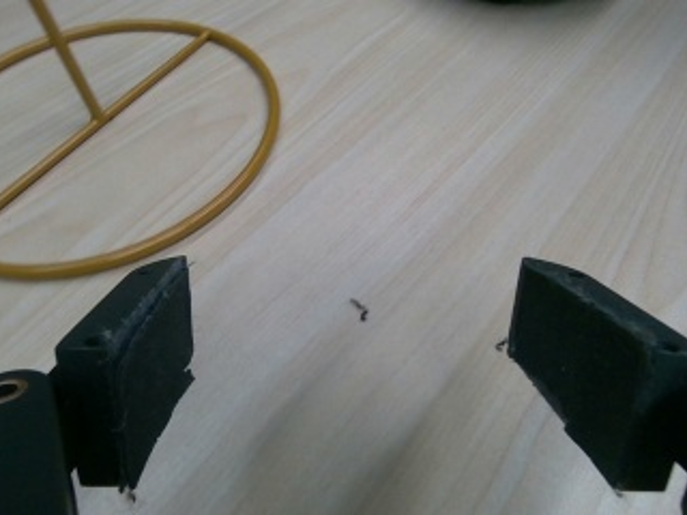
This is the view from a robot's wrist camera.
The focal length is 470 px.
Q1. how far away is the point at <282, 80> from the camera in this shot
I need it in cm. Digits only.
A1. 21.8

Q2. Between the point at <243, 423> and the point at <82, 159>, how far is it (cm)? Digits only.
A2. 13.4

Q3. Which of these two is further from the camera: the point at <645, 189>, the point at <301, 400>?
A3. point at <645, 189>

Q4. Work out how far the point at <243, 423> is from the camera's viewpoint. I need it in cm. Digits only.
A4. 13.2

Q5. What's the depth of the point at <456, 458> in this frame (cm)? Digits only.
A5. 12.8

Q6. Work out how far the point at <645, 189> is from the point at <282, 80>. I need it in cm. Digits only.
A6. 15.7

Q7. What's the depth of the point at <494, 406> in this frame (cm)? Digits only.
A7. 13.6

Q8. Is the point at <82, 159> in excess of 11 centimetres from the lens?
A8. Yes

